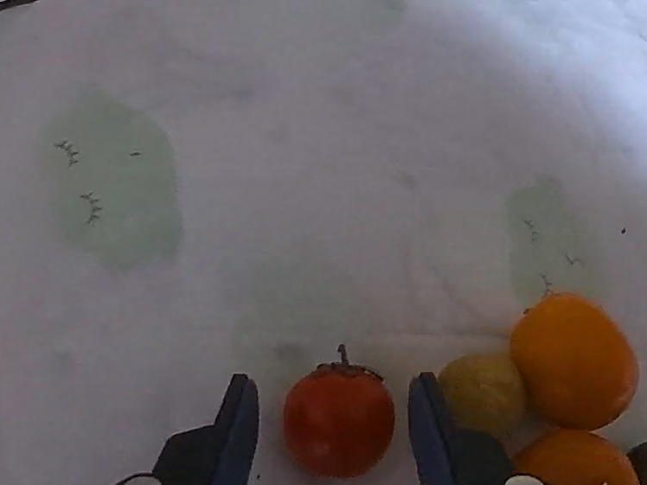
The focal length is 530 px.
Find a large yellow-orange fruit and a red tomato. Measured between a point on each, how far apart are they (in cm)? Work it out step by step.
Large yellow-orange fruit: at (576, 362), depth ≈ 12.8 cm
Red tomato: at (340, 413), depth ≈ 11.6 cm
Offset in the image plane ≈ 6.3 cm
Depth offset = 12.8 - 11.6 = 1.2 cm
Distance = √(offset in the image plane² + depth offset²) = √(6.3² + 1.2²) = 6.4 cm
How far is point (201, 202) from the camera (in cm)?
15.6
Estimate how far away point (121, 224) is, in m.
0.147
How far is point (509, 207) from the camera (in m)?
0.183
